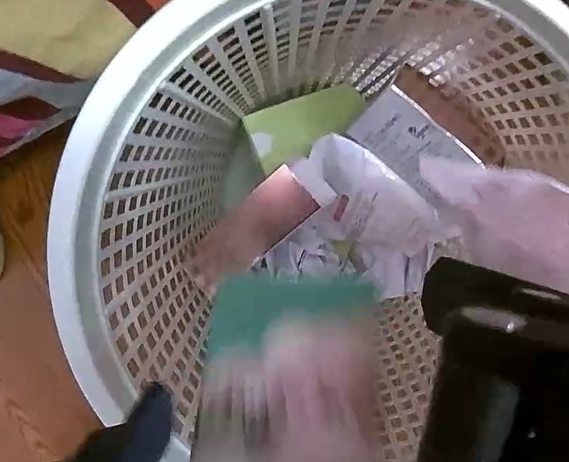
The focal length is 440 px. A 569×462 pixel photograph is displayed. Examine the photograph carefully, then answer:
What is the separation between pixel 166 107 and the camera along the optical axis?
158mm

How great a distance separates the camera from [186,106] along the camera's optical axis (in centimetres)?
17.8

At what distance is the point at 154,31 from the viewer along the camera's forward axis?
0.119 metres

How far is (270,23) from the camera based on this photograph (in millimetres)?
151

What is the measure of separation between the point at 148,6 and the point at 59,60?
3.5 cm

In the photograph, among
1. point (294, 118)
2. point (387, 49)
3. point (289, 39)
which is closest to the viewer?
point (289, 39)

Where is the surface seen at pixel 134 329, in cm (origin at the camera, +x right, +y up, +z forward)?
(-6.4, -4.1, 17.5)

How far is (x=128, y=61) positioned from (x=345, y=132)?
0.148 metres

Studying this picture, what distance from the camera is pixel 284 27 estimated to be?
0.163m

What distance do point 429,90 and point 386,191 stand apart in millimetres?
65

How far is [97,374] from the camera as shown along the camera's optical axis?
14.3cm

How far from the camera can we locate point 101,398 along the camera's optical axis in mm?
145

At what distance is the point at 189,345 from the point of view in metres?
0.217

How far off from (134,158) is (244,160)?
6.31 inches

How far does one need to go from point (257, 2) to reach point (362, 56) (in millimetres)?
107

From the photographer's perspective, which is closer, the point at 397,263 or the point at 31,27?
the point at 31,27

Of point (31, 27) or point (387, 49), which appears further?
point (387, 49)

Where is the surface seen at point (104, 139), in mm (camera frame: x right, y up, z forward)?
(-56, 30, 128)

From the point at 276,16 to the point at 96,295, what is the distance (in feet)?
0.394

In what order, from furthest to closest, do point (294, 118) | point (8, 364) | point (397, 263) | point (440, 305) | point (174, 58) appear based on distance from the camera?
point (8, 364), point (397, 263), point (294, 118), point (174, 58), point (440, 305)

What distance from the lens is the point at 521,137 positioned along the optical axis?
20.6 centimetres

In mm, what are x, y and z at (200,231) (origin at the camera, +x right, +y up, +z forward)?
(-56, 1, 291)
